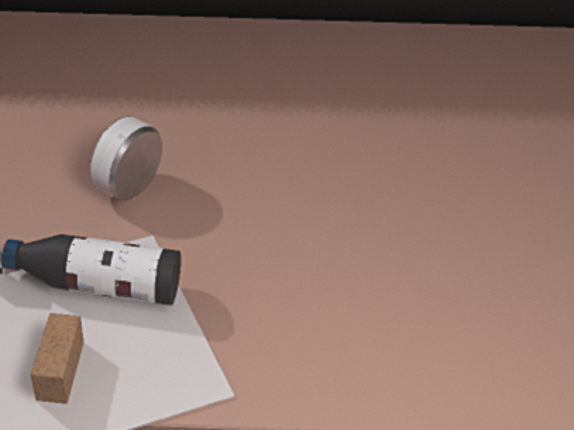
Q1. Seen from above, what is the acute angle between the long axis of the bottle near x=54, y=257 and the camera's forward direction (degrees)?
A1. approximately 87°

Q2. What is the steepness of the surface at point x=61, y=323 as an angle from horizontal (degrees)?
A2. approximately 0°

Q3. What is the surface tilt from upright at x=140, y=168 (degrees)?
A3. approximately 0°

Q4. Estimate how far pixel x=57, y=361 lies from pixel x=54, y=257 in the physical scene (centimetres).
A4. approximately 11.9cm

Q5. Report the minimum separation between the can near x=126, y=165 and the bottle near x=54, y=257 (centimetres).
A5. approximately 7.7cm

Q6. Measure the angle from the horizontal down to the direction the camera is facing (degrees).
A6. approximately 43°

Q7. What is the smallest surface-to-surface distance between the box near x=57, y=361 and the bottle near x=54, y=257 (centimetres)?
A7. approximately 4.7cm

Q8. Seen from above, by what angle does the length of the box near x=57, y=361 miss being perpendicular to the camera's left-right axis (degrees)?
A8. approximately 0°

